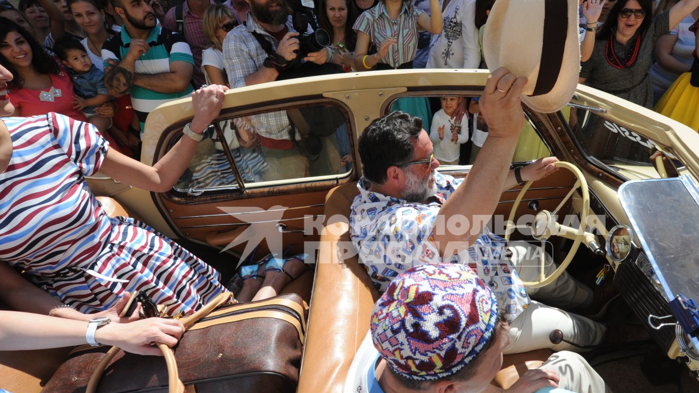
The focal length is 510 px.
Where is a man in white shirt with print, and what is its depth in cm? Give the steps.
Position in the image: (448, 359)
Edges: (356, 353), (603, 379)
Size in pixels = √((603 − 356)² + (379 − 353)²) = 248 px
True size ≈ 46.0 cm
Depth = focal length × true size / size in pixels = 510 × 46.0 / 248 = 94.6 cm
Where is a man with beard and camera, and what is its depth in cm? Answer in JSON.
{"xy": [273, 63], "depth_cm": 217.4}
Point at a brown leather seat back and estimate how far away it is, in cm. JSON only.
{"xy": [331, 325], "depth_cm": 125.6}
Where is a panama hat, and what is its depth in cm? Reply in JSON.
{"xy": [539, 30], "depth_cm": 102.1}
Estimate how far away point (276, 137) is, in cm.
181.6
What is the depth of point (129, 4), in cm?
232.7
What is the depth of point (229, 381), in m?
1.12
